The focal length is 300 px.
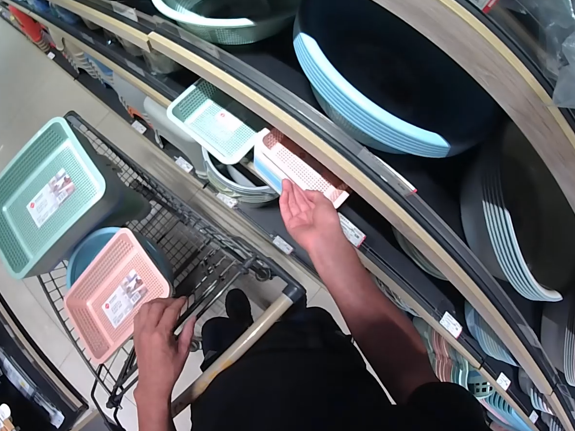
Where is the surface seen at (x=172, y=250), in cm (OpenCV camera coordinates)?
(-39.2, 11.7, 96.4)

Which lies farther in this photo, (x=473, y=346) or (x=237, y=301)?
(x=237, y=301)

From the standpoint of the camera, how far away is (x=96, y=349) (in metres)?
0.526

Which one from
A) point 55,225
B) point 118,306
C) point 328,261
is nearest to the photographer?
point 328,261

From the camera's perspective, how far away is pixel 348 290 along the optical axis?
15.74 inches

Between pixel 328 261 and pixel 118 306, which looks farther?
pixel 118 306

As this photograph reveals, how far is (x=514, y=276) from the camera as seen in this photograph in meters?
0.307

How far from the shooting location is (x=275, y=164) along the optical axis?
1.985 feet

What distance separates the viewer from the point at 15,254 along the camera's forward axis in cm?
44.9

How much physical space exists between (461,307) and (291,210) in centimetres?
58.5

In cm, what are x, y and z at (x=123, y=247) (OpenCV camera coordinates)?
(-36.4, 7.0, 59.3)

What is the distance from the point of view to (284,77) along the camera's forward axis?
0.438 m

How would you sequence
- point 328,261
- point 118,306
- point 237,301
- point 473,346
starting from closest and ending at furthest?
1. point 328,261
2. point 118,306
3. point 473,346
4. point 237,301

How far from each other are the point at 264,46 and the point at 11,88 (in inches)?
94.92

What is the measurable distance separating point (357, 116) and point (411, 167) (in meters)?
0.151

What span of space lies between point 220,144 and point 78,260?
0.468 m

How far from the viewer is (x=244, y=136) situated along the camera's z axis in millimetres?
734

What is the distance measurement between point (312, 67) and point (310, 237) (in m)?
0.240

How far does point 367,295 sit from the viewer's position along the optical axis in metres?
0.392

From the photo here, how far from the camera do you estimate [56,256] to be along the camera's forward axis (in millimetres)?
538

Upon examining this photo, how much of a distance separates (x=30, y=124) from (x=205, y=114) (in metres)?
1.635

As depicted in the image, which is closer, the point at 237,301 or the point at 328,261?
the point at 328,261

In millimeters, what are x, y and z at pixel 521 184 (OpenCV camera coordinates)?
(383, -55, 373)
